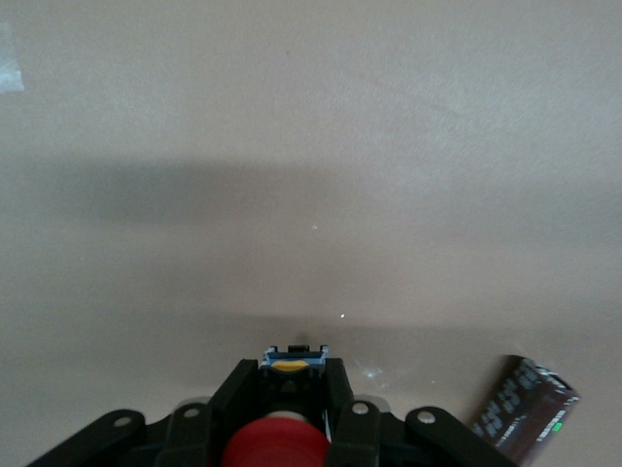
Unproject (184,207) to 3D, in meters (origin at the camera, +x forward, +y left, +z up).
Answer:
(0.191, 0.066, 0.015)

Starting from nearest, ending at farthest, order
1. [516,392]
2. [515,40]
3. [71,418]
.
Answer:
[515,40], [516,392], [71,418]

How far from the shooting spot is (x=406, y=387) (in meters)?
0.212

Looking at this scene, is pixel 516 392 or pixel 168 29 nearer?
pixel 168 29

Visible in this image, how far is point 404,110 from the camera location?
7.07 inches

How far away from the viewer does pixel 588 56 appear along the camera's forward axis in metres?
0.174

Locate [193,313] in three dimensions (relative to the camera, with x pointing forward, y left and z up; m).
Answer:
(0.203, 0.065, -0.041)

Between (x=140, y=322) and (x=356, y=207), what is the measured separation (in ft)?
0.433

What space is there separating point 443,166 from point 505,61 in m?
0.055

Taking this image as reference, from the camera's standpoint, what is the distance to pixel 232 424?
11.0cm

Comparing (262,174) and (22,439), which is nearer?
(262,174)

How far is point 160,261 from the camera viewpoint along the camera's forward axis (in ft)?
0.646

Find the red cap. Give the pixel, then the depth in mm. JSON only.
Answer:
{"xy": [276, 444], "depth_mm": 97}

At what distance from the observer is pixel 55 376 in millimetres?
212

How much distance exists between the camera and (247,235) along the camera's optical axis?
0.194 metres

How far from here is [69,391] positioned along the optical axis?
214 mm

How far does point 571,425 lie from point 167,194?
0.260m

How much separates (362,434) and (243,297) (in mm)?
119
